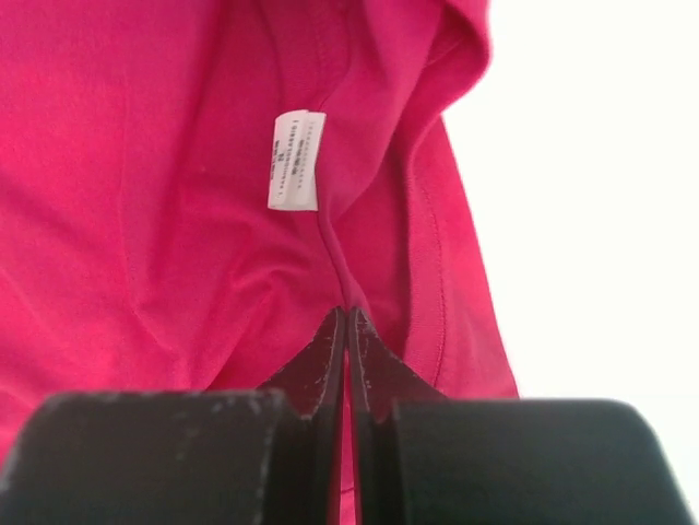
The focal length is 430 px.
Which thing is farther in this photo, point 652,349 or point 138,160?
point 652,349

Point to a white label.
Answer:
(296, 160)

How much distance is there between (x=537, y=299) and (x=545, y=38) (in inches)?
4.16

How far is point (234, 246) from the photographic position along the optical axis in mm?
175

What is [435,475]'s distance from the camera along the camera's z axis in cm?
3.0

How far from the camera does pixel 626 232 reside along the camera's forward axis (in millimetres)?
181

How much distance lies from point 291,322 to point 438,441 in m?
0.157

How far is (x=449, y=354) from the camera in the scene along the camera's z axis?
0.178 metres

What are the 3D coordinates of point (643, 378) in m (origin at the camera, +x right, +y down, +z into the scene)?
(0.143, 0.054, 0.205)

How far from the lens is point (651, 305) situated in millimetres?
193

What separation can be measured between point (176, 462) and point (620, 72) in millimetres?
195

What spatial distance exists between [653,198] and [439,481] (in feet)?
0.640

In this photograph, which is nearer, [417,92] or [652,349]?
[417,92]

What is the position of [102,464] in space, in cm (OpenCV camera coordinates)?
(-1.8, 1.4, 3.0)

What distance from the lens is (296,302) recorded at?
0.182 m

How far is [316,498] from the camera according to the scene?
6.0 cm

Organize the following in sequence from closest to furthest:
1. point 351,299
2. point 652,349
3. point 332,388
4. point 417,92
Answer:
point 332,388
point 417,92
point 351,299
point 652,349

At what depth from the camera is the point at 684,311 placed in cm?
19.4
